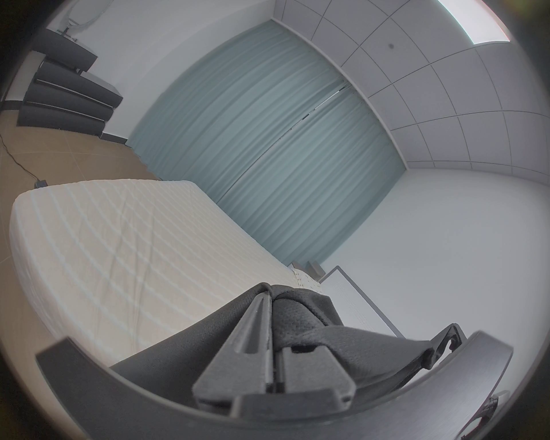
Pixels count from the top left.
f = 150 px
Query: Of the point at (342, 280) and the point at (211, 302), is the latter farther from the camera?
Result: No
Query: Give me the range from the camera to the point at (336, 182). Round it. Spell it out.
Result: One hundred eighty-eight centimetres
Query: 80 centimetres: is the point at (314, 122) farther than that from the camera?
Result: Yes
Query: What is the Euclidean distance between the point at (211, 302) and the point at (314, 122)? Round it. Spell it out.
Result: Two hundred eight centimetres
